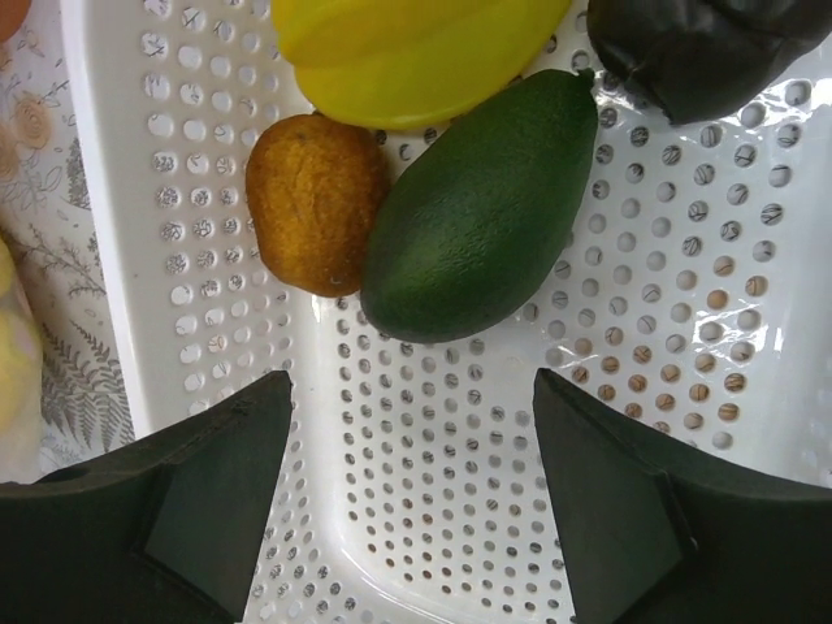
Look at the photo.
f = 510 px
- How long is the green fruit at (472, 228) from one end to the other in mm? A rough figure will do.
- 96 mm.
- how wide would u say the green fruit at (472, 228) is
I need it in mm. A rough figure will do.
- 52 mm.
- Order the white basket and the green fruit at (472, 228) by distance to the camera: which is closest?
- The green fruit.
